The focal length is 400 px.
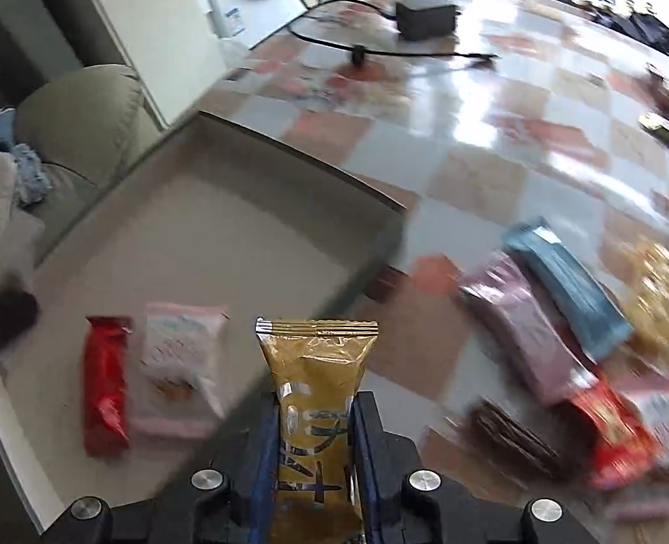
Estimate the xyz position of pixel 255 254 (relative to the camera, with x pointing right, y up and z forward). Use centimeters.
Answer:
(-5.1, 1.1, 25.7)

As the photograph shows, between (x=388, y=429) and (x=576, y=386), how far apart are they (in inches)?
4.04

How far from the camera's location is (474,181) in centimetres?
26.7

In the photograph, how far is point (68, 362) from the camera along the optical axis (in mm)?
231

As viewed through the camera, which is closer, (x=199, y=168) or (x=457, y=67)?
(x=199, y=168)

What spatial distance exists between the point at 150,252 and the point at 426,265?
19.3cm

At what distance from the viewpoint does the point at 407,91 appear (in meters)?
0.329

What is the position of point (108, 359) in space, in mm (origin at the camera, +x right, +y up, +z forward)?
(-137, -51, 210)

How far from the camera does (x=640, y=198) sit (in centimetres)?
24.2

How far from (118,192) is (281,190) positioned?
0.132 meters

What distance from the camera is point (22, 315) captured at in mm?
132

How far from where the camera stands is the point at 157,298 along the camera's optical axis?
0.821 ft

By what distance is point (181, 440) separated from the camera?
0.646 feet

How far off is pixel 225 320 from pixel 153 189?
6.09 inches

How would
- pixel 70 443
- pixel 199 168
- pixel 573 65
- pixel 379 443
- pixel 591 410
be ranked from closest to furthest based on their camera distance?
pixel 379 443 < pixel 591 410 < pixel 70 443 < pixel 199 168 < pixel 573 65

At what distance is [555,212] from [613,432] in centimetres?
15.3

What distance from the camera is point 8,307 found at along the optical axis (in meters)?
0.127

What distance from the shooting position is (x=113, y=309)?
25.0cm

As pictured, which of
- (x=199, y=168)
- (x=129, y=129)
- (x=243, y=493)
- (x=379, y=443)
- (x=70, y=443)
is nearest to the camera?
(x=243, y=493)

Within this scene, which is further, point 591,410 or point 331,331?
point 591,410

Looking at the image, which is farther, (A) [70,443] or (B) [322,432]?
(A) [70,443]

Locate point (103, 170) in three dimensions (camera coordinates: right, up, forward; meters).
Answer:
(-0.379, 0.175, 0.569)

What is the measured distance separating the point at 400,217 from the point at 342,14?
1.216 ft
